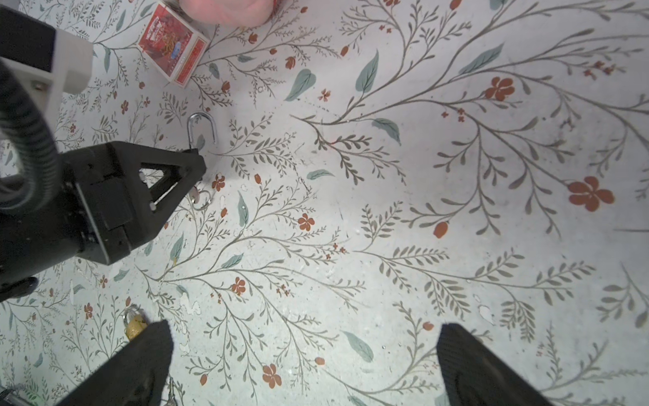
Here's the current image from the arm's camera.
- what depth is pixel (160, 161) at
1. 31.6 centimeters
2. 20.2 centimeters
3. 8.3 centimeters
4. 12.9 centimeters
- 2
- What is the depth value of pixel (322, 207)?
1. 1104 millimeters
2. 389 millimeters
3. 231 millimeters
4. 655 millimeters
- 3
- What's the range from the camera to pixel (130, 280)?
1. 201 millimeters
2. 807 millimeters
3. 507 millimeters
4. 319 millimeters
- 4
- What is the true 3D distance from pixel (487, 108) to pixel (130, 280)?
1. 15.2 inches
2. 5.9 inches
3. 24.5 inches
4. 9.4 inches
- 1
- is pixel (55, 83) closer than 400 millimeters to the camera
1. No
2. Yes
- 2
